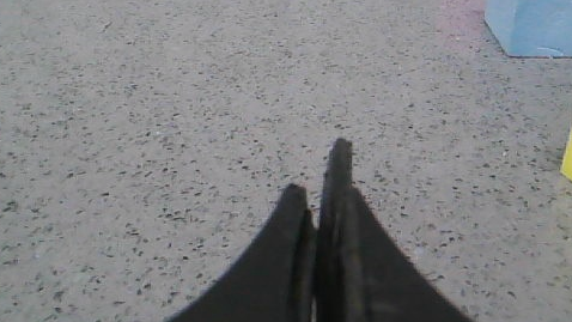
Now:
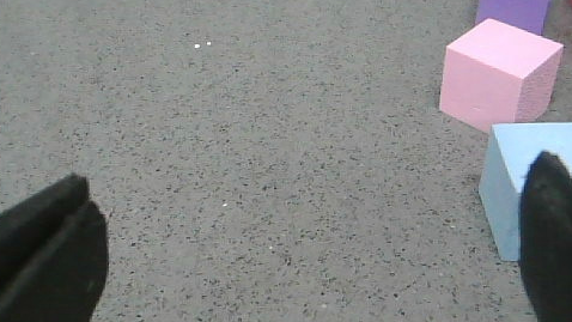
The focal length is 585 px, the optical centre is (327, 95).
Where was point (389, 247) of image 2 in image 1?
[392, 48]
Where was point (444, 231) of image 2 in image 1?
[449, 40]
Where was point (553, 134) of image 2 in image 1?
out of view
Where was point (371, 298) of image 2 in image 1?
[374, 76]
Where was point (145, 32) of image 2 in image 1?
out of view
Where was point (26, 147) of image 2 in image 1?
out of view
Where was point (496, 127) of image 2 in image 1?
out of view
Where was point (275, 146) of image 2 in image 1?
out of view
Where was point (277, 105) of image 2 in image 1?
out of view
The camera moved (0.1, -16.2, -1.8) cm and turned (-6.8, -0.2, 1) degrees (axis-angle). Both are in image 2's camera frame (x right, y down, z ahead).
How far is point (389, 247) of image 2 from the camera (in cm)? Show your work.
In image 1: (392, 48)
Lens distortion: small
With the camera's turn undone = (392, 48) rotated by (6.8, 0.2, -1) degrees = (394, -24)
Disparity in y = -24 - 247 = -271 px
Pixels from centre = -24 - 95 = -119 px
Depth = (focal length · move down - pixels from centre · move ahead) / disparity = (585 · (-16.2) - (-119) · (-1.8)) / (-271) = (-9477 - 214.2) / (-271) = -9691.2 / (-271) = 35.8 cm
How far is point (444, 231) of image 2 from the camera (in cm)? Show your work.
In image 1: (449, 40)
Lens distortion: small
With the camera's turn undone = (449, 40) rotated by (6.8, 0.2, -1) degrees = (452, -33)
Disparity in y = -33 - 231 = -264 px
Pixels from centre = -33 - 95 = -128 px
Depth = (focal length · move down - pixels from centre · move ahead) / disparity = (585 · (-16.2) - (-128) · (-1.8)) / (-264) = (-9477 - 230.4) / (-264) = -9707.4 / (-264) = 36.8 cm
